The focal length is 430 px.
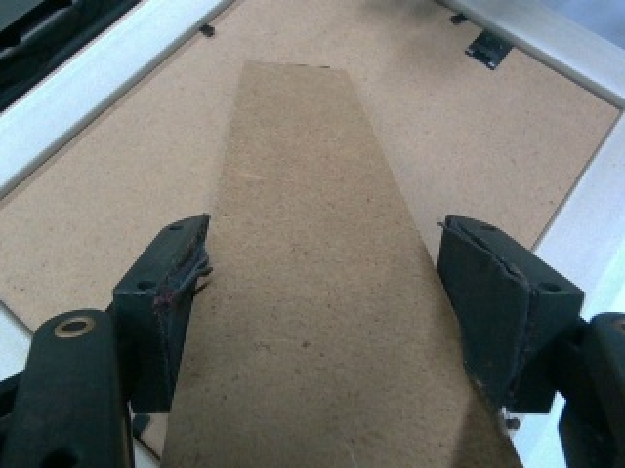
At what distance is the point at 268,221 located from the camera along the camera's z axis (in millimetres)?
98

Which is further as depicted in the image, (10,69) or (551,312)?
(10,69)

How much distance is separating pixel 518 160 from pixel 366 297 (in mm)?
122

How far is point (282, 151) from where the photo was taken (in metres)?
0.121

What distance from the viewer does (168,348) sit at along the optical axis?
71mm

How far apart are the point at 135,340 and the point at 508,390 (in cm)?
6.3

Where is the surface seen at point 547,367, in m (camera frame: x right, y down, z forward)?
(0.038, 0.022, 0.071)

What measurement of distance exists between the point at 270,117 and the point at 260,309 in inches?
2.99

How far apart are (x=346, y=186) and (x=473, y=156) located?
87mm

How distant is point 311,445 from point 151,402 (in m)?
0.028

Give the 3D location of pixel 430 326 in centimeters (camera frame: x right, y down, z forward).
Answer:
(2.3, 1.9, 8.6)

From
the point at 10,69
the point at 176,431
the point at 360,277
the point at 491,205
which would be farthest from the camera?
the point at 10,69

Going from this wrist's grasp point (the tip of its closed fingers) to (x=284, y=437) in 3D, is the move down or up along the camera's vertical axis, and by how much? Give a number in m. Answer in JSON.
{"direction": "down", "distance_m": 0.025}

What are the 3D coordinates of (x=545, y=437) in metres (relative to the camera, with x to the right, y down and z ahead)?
(0.067, 0.059, 0.126)

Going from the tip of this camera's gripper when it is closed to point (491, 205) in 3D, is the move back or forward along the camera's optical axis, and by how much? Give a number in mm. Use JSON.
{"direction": "forward", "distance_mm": 52}

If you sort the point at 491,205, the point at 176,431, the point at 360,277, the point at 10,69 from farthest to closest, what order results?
1. the point at 10,69
2. the point at 491,205
3. the point at 360,277
4. the point at 176,431

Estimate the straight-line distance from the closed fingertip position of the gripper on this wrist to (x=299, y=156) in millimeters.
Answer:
31

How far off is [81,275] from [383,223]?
111 mm

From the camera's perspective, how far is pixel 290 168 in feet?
0.373

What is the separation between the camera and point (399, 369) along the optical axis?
3.10 inches

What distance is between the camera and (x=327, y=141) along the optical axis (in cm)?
12.9

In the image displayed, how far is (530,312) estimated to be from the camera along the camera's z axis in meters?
0.069

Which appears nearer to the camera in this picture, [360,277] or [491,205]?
[360,277]

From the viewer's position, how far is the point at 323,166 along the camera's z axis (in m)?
0.117

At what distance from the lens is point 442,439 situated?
72mm

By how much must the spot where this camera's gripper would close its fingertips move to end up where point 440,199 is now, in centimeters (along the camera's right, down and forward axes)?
(4.3, -2.0, 4.3)
